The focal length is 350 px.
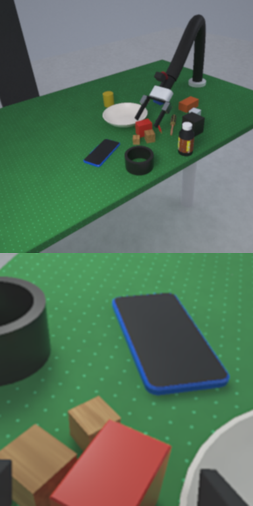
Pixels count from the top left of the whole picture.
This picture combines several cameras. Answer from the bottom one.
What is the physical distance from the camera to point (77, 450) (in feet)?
0.77

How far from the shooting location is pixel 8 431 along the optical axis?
0.791 feet

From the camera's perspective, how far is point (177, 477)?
223 mm

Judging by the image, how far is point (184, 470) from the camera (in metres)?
0.23

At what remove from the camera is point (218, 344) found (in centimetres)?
33.4

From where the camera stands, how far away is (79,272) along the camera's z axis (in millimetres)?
432

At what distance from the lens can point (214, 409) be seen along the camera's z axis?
27.1 cm

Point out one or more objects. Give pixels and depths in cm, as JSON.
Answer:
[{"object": "block", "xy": [109, 497], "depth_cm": 15.0}, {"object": "phone", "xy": [168, 344], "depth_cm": 31.6}]
